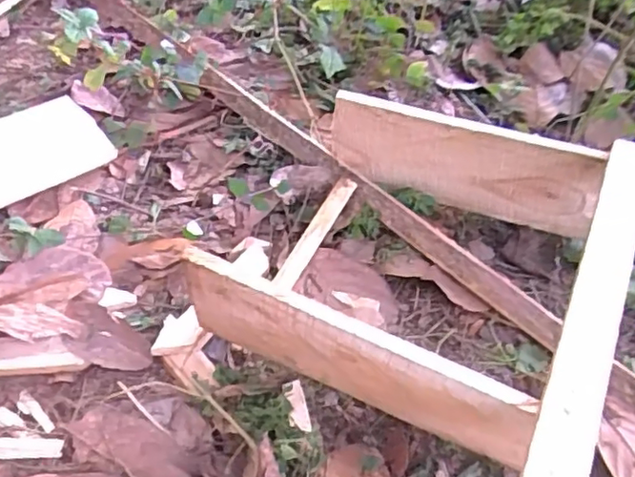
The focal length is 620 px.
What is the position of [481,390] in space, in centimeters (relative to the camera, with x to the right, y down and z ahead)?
(11.3, 10.5, 43.0)

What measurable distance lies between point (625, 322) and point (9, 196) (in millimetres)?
674

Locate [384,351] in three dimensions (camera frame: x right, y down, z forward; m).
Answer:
(0.048, 0.081, 0.446)

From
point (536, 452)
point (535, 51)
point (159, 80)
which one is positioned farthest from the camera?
point (535, 51)

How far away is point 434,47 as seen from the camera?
1.000 metres

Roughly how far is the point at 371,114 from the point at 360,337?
11.64 inches

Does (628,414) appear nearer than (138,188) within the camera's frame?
Yes

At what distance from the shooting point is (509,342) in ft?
1.965

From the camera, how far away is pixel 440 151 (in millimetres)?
668

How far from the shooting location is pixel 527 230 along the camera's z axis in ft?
2.308

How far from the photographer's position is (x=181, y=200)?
714 mm

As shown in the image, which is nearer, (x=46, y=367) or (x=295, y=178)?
(x=46, y=367)

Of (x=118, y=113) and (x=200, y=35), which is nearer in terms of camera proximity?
(x=118, y=113)

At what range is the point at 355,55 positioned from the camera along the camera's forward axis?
935 mm

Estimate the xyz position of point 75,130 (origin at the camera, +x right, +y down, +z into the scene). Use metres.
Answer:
(-0.290, -0.130, 0.750)

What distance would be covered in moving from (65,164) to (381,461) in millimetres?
492

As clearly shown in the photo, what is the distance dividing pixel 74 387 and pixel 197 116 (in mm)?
395

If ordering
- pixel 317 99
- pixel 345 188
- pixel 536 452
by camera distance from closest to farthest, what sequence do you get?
pixel 536 452 < pixel 345 188 < pixel 317 99

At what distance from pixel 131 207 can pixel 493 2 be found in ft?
2.494

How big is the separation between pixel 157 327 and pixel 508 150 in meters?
0.392

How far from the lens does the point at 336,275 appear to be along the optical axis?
643mm

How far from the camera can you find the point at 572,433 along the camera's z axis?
40.1cm

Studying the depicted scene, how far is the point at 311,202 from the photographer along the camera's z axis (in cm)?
69.8
